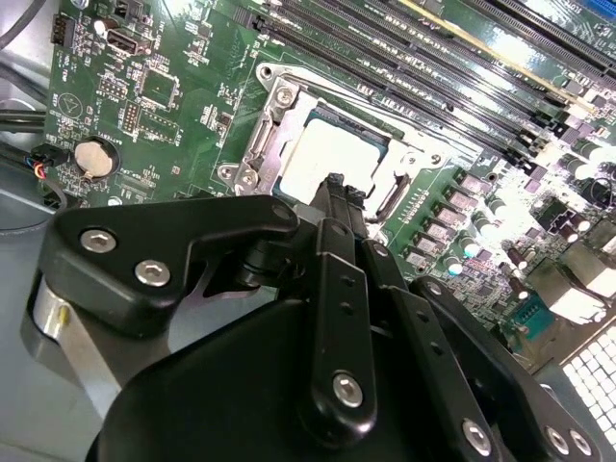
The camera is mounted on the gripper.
[request] Is the surface at (408, 24) nearer to the camera than the surface at (213, 114), or the other way round?
[reply] The surface at (408, 24).
[request] Which object has the greater depth, the surface at (28, 81) or the surface at (20, 23)?
[reply] The surface at (28, 81).
[request] Estimate the real-world distance between the surface at (422, 301) and the surface at (449, 234). (in inches) Roughly is fine. Spell it out.
[reply] Five inches.
[request] Estimate the distance between the camera and the surface at (15, 295). (in inches) Roughly is fine. Spell it out.
[reply] Seven inches.
[request] I need to know: is the surface at (449, 234) nearer the camera than the surface at (422, 301) is? Yes or no?
[reply] No.
